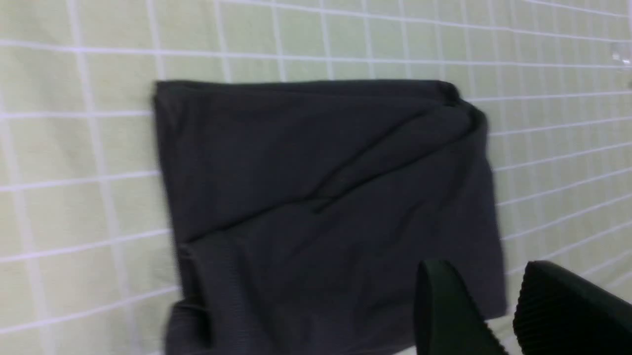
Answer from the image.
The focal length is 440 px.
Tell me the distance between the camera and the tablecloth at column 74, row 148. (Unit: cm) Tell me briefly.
About 27.0 centimeters from the camera.
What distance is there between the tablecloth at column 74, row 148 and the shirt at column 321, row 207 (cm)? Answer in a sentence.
I'd say 17.0 centimeters.
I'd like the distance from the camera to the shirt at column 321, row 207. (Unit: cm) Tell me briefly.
Roughly 34.0 centimeters from the viewpoint.
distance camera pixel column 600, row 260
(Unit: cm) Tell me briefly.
Around 65.9 centimeters.
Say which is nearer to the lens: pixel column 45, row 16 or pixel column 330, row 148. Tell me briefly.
Closer: pixel column 45, row 16
